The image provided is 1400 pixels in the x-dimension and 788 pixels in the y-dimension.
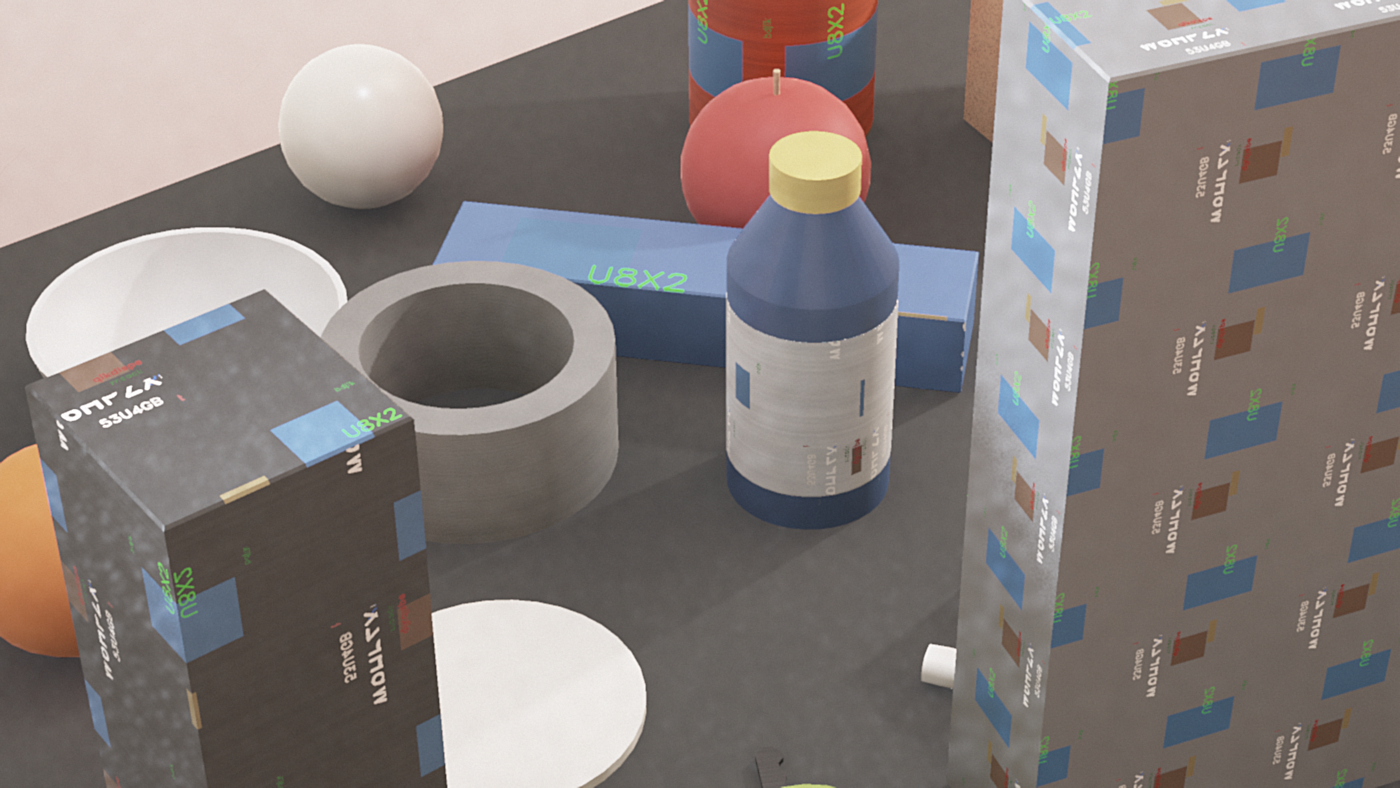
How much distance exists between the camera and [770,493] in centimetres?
89.2

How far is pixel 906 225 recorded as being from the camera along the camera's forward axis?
1051mm

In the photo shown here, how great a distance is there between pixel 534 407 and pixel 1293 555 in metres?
0.276

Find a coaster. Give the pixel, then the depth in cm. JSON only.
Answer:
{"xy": [533, 696], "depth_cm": 82.5}

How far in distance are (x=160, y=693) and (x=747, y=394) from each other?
287 mm

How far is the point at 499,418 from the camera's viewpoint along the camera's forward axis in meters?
0.870

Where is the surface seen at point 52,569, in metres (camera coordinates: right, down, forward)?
(-0.203, 0.055, 0.804)

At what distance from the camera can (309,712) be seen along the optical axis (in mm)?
650

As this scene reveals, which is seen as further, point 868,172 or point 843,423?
point 868,172

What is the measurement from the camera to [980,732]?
76.2cm

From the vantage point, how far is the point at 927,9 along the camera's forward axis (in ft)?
3.931

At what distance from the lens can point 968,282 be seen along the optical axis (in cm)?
95.9

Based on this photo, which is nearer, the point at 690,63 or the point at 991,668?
the point at 991,668

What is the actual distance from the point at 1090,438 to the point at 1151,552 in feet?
0.168

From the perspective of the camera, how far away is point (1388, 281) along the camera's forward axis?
0.667 m

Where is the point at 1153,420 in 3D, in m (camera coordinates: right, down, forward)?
(0.117, 0.007, 0.663)

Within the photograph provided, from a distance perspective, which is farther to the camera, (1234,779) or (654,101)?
(654,101)

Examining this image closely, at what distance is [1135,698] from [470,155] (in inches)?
18.57
